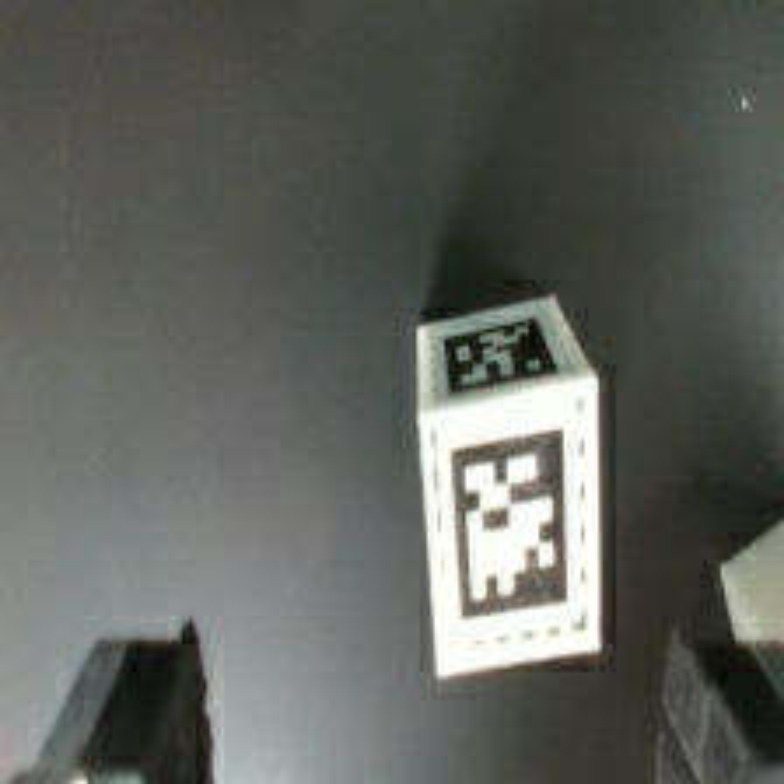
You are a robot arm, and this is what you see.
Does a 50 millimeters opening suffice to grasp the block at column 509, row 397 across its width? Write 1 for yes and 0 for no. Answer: 1
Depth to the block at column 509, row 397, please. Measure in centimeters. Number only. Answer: 9.4
